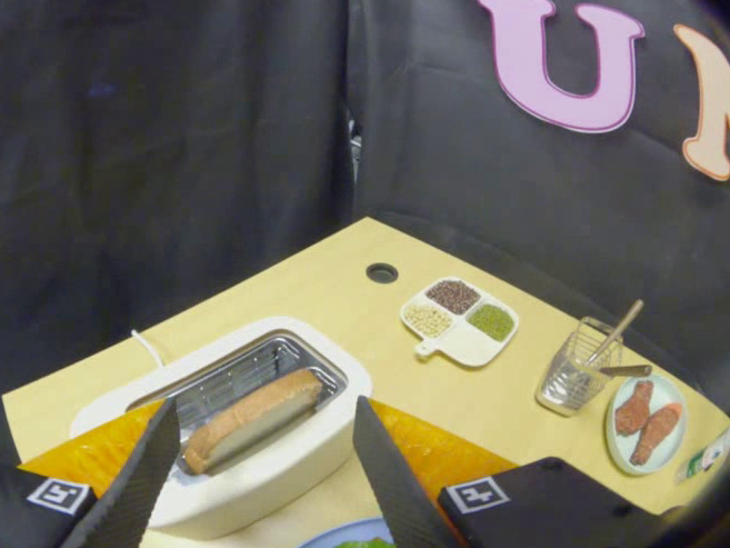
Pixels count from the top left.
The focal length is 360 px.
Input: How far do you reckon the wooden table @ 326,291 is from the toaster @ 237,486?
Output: approx 43.2 centimetres
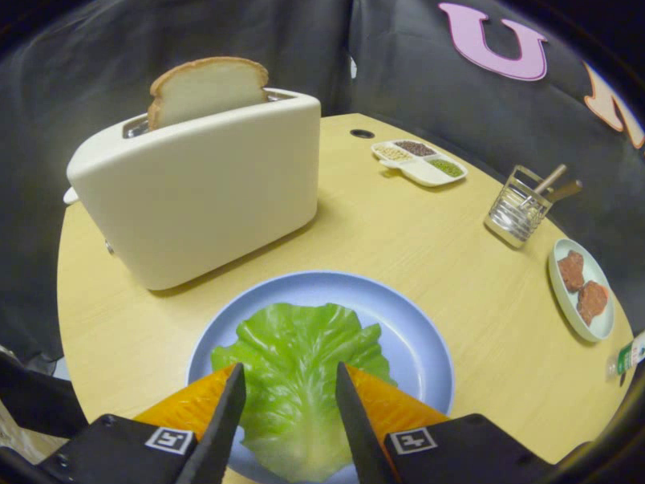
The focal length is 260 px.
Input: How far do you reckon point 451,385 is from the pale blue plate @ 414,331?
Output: approx 6.4 centimetres
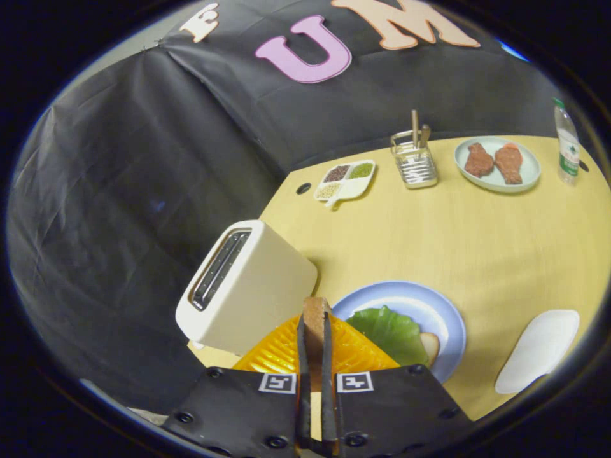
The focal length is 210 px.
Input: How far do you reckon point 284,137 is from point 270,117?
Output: approx 12.3 centimetres
